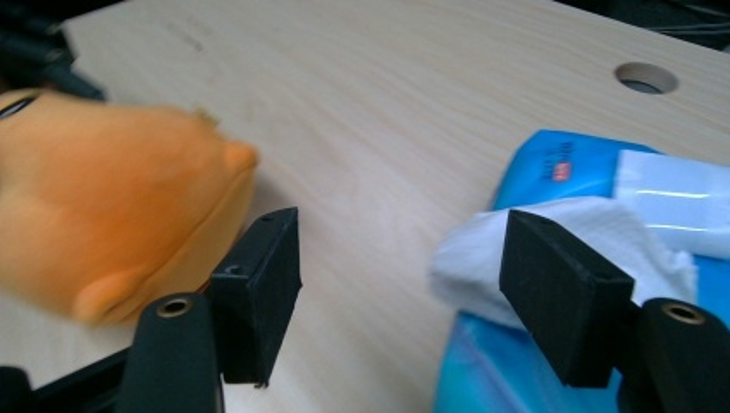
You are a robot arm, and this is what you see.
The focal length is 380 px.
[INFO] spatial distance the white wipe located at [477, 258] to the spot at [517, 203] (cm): 7
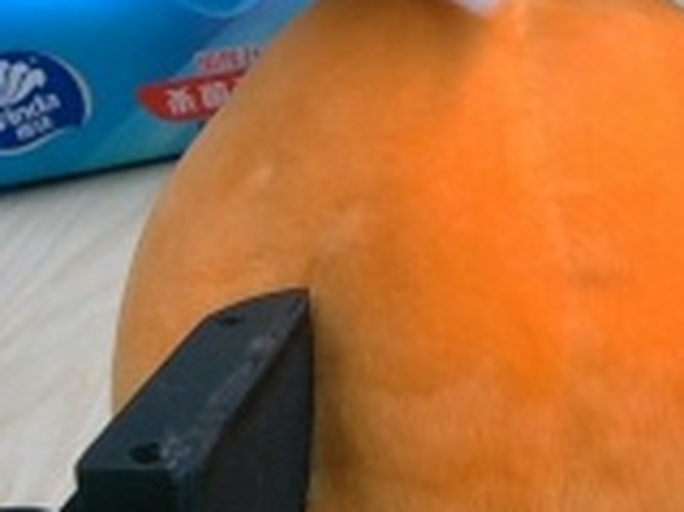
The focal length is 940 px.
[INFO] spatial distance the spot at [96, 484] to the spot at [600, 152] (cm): 5
